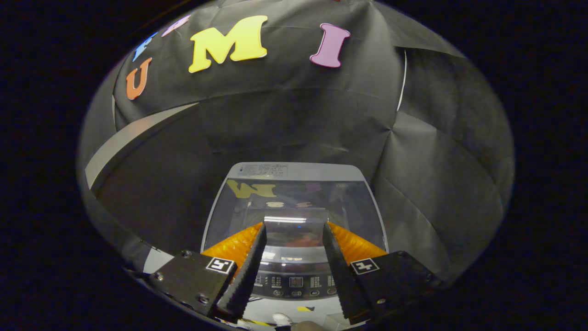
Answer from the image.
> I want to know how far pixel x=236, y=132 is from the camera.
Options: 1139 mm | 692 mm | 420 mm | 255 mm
420 mm
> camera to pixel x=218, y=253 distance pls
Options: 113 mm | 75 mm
75 mm
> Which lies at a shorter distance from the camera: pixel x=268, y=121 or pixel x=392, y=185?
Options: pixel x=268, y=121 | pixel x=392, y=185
pixel x=268, y=121
